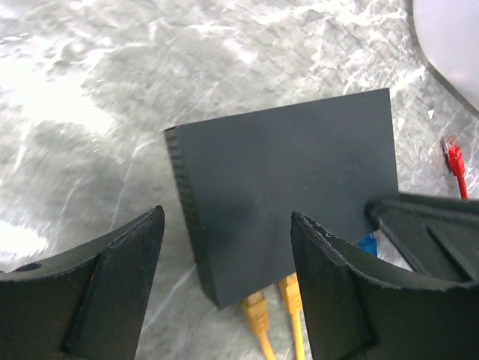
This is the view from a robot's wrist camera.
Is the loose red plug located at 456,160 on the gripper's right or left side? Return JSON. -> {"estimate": "right"}
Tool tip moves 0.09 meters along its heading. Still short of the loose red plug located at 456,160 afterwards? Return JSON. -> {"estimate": true}
